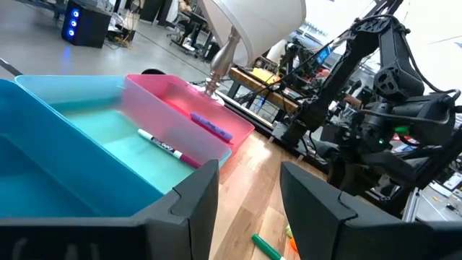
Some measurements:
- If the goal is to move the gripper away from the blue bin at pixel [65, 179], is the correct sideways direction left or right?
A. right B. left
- A
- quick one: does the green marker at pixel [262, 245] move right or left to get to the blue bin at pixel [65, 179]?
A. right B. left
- B
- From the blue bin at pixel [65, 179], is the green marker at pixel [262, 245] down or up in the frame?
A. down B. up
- A
